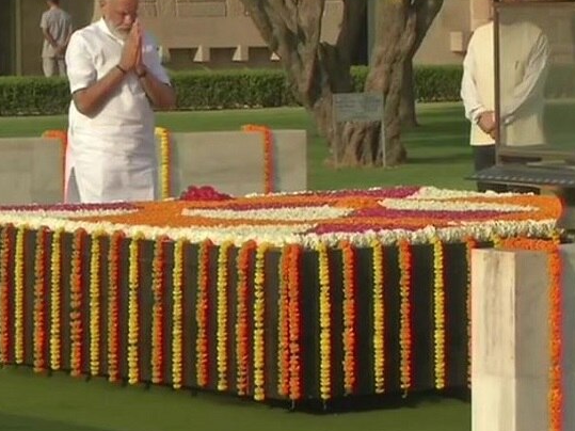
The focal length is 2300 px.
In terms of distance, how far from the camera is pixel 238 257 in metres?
9.07

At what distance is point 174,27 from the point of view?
4086cm

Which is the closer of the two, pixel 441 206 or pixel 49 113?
pixel 441 206

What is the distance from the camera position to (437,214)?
10021 millimetres

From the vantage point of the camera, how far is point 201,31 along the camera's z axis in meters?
41.2

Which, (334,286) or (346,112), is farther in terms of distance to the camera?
(346,112)

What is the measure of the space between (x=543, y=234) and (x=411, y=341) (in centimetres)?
68

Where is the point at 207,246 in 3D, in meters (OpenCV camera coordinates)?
(-0.32, 0.13, 9.24)

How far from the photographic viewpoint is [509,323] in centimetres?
672

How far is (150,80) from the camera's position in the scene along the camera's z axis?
10.8 meters

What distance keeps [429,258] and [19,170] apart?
4192 millimetres

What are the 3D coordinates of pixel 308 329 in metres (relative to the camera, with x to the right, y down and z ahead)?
(0.08, 0.44, 8.97)

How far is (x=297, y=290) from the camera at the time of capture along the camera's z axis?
29.2 feet

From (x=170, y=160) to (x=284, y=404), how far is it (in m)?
3.81

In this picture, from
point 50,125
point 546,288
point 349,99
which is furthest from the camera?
point 50,125

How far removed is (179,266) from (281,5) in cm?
1418

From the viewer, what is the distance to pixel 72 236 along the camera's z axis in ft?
32.4

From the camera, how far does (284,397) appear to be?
899 centimetres

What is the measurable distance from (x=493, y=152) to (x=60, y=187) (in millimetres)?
2430

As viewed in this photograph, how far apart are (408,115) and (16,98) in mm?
6967

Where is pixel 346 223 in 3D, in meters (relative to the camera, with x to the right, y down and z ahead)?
(0.24, 0.03, 9.60)

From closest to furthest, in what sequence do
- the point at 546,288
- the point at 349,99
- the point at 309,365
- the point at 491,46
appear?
1. the point at 546,288
2. the point at 309,365
3. the point at 491,46
4. the point at 349,99

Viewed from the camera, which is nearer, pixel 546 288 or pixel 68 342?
pixel 546 288
